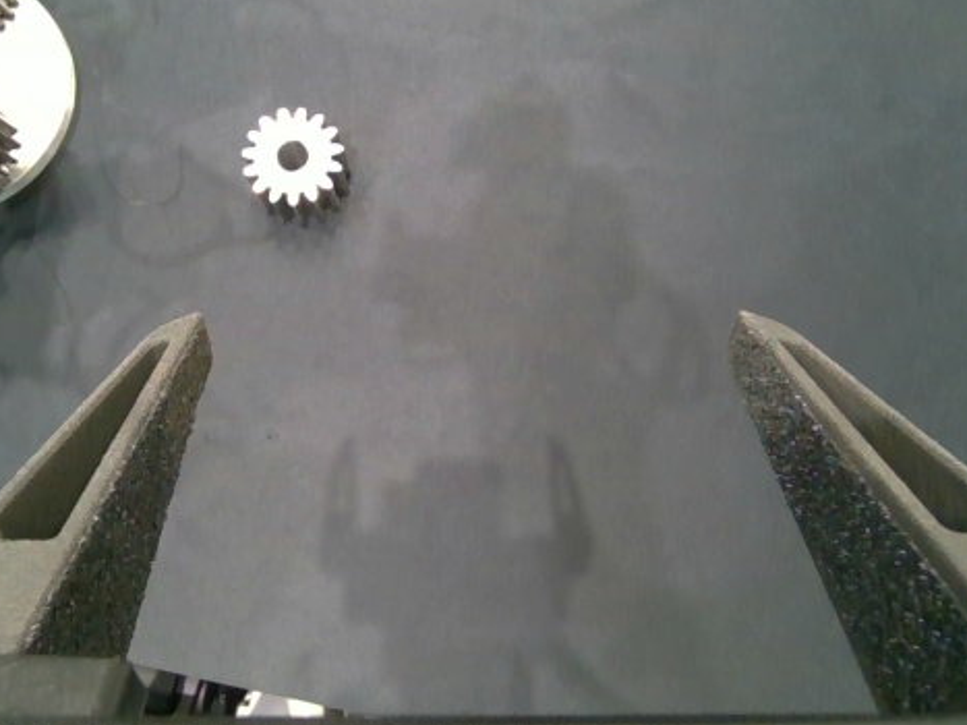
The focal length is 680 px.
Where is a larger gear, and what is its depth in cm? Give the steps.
Position in the image: (299, 170)
Edge pixels: (253, 187), (339, 144)
Size in the image = √((339 − 253)² + (187 − 144)²) = 96 px
True size ≈ 4.6 cm
Distance from the camera = focal length × true size / size in the image = 680 × 4.6 / 96 = 32.6 cm
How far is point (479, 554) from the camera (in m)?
0.329
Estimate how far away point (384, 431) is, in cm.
33.8
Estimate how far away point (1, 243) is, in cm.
36.0
